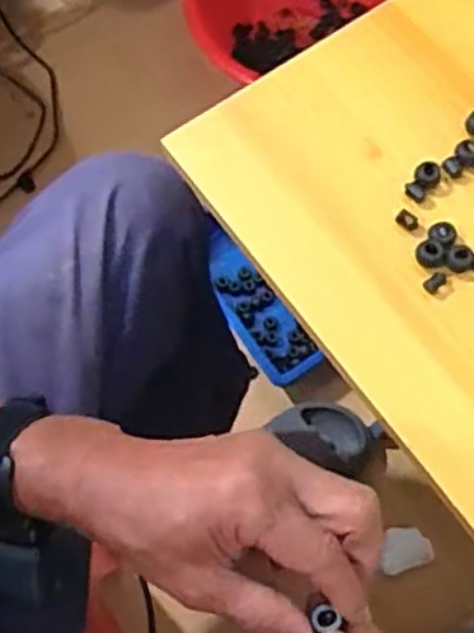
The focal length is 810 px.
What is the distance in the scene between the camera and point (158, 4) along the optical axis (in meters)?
1.202

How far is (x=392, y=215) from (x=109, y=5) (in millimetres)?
837

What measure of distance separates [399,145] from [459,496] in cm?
22.2

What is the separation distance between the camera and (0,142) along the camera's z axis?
1.091 metres

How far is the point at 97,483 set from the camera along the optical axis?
14.37 inches

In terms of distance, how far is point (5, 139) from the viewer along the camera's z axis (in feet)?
3.589

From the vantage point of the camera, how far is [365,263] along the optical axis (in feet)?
1.647

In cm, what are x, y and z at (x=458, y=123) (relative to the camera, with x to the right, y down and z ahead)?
(14.2, -12.3, 52.5)

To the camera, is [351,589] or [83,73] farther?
[83,73]

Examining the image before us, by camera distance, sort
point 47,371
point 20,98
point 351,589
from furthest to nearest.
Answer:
point 20,98 → point 47,371 → point 351,589

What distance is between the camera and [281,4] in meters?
1.178

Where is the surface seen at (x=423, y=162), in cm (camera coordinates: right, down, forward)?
(11.8, -9.7, 51.8)

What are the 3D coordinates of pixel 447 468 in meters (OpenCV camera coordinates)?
(0.122, 0.088, 0.464)

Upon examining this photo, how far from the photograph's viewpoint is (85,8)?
119.0 centimetres

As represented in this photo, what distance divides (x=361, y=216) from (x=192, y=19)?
785mm

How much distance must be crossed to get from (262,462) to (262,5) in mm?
969

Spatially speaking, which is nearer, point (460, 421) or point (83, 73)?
point (460, 421)

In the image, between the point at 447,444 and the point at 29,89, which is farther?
the point at 29,89

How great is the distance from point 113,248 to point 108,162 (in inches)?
2.63

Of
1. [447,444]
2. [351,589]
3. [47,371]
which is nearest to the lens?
[351,589]

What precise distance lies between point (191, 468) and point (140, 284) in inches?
9.07

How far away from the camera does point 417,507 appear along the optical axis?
3.029 ft

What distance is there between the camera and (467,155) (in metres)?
0.522
